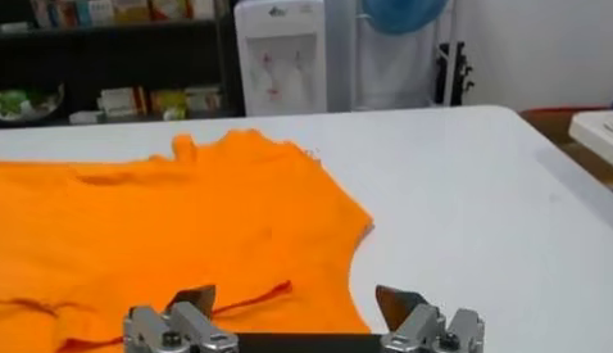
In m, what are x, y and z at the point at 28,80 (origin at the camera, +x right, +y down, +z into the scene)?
(-1.275, -0.442, 1.846)

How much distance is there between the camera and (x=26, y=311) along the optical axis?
0.926ft

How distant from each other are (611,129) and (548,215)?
130 mm

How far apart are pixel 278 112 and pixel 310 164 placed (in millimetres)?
1115

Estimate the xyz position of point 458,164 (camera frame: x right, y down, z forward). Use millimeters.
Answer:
(162, -12, 463)

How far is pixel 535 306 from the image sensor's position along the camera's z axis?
0.909 ft

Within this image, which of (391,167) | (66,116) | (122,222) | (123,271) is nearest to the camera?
(123,271)

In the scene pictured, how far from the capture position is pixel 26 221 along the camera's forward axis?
39.8cm

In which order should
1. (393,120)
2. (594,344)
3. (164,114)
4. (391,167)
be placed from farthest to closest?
(164,114)
(393,120)
(391,167)
(594,344)

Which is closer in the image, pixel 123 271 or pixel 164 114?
pixel 123 271

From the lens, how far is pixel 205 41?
1.76 m

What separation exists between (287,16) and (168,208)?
112.1cm

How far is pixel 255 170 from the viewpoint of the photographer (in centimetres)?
47.4

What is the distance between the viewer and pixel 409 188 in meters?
0.42

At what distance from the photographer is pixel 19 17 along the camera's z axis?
5.770ft

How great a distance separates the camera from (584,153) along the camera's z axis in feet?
5.11

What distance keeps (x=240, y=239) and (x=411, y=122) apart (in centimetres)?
33.0

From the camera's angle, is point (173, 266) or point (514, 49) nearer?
point (173, 266)

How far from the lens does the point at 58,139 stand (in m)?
0.62

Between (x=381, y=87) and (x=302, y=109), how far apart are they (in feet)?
1.62

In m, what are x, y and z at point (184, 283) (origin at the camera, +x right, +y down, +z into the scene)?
(-0.093, 0.080, 0.308)

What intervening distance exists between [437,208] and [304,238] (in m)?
0.13

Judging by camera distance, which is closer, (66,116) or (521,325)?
(521,325)
